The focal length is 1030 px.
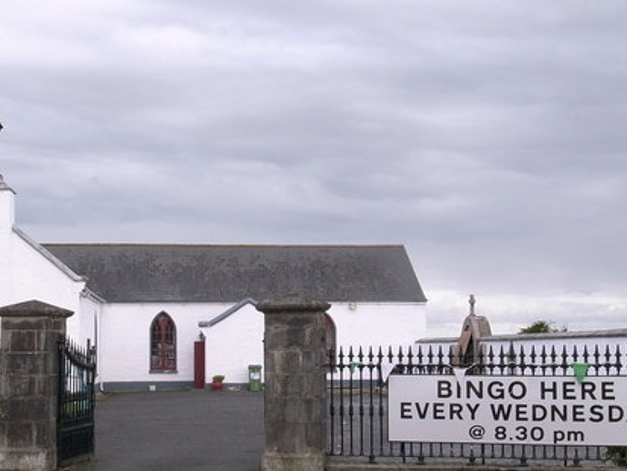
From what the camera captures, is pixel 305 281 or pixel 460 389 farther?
pixel 305 281

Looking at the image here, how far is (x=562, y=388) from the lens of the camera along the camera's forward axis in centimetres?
1447

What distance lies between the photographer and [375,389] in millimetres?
42944

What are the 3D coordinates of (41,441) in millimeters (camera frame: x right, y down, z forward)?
(-4044, 3062, 15113)

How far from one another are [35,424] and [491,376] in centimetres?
671

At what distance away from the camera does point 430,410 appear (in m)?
14.7

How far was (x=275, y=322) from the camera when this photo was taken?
1481 centimetres

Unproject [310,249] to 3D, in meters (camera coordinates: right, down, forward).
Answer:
(-0.16, 0.74, 52.64)

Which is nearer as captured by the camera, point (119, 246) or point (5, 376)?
point (5, 376)

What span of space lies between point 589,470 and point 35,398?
8032 mm

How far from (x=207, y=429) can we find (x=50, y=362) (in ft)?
28.0

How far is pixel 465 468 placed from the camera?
1437 centimetres

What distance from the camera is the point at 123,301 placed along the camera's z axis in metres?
47.7

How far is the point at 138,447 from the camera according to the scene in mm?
19164

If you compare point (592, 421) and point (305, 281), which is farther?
point (305, 281)

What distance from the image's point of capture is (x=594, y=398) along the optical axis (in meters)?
14.4

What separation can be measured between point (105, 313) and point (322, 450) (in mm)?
33916

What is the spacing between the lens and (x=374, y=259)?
52.1 metres

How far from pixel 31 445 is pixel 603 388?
833 centimetres

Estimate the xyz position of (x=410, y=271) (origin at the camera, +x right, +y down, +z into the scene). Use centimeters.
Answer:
(486, 179, 5157)

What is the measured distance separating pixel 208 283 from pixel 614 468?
120ft
